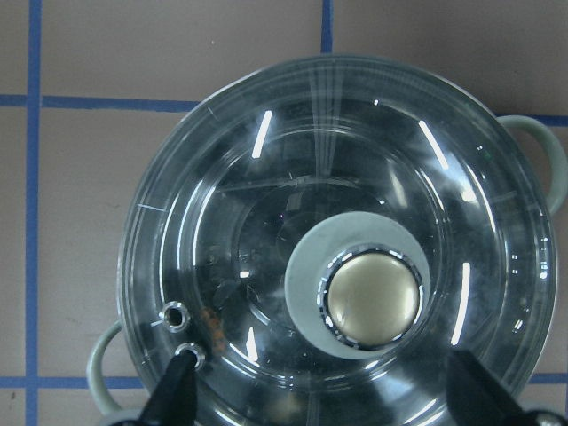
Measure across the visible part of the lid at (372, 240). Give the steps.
Physical size ≈ 23.4 cm
Opposite edges: (123, 240), (551, 240)
Size in pixels = 551 - 123 = 428 px
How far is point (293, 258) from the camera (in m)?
0.18
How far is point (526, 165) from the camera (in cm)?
22.0
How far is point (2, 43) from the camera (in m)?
0.34
